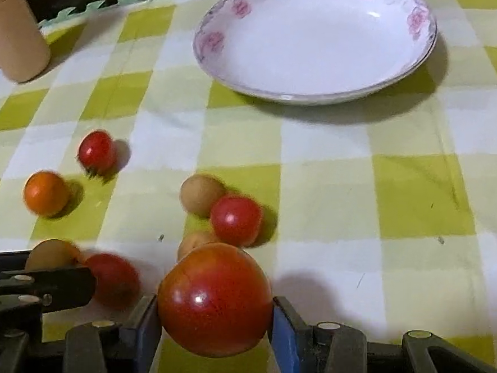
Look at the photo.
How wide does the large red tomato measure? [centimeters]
3.7 cm
